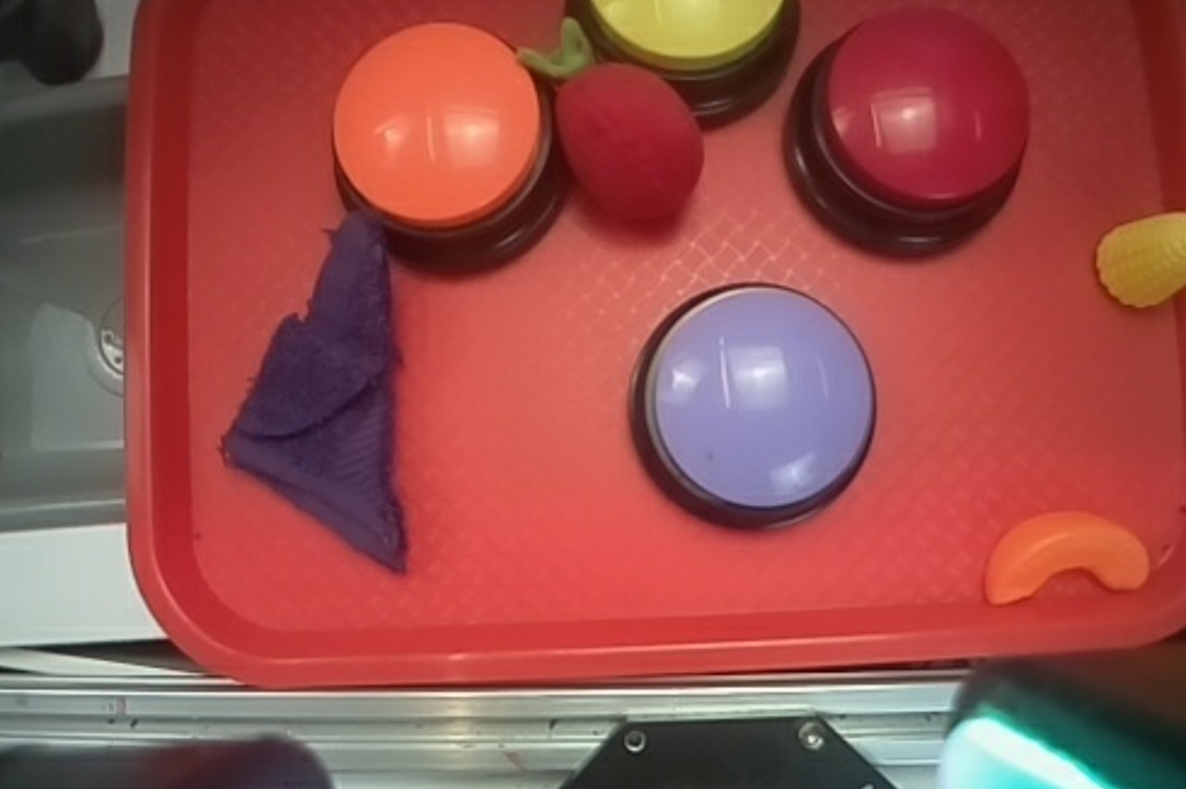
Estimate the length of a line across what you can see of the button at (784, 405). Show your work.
True span ≈ 8.0 cm
Opposite edges: (632, 405), (874, 405)
Span in the image = 874 - 632 = 242 px
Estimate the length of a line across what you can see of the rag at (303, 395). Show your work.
True span ≈ 5.3 cm
Opposite edges: (245, 398), (393, 392)
Span in the image = √((393 - 245)² + (398 - 392)²) = 148 px
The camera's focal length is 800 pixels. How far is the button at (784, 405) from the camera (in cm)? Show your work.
Depth = focal length × true span / span in the image = 800 × 8.0 / 242 = 26.4 cm
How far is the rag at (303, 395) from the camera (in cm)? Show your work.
Depth = focal length × true span / span in the image = 800 × 5.3 / 148 = 28.6 cm
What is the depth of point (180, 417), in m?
0.29
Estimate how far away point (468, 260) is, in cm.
28.8
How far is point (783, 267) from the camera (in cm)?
29.3
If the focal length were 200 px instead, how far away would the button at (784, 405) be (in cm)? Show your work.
Depth = focal length × true span / span in the image = 200 × 8.0 / 242 = 6.6 cm
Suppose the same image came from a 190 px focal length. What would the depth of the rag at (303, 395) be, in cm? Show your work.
Depth = focal length × true span / span in the image = 190 × 5.3 / 148 = 6.8 cm
